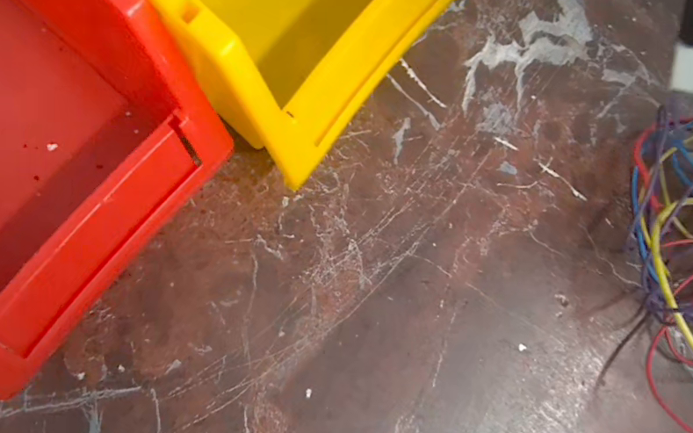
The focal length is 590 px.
<question>depth of the point at (270, 292)
Report lengths in inches. A rough figure will do.</question>
<answer>10</answer>
<question>depth of the point at (69, 227)
Report lengths in inches. A rough figure will do.</question>
<answer>8</answer>
<question>depth of the point at (9, 250)
Report lengths in inches. A rough figure will do.</question>
<answer>9</answer>
<question>depth of the point at (575, 163)
Report lengths in inches. A rough figure will do.</question>
<answer>12</answer>
